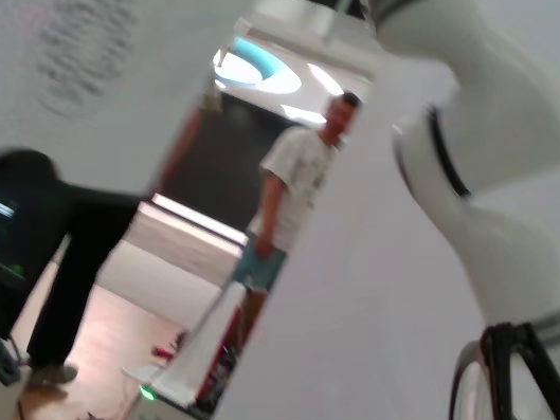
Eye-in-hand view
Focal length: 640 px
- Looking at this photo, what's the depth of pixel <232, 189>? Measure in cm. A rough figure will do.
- 454 centimeters
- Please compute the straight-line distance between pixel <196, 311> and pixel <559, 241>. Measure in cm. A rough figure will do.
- 323 centimeters
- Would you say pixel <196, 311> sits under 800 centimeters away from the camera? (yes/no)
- yes
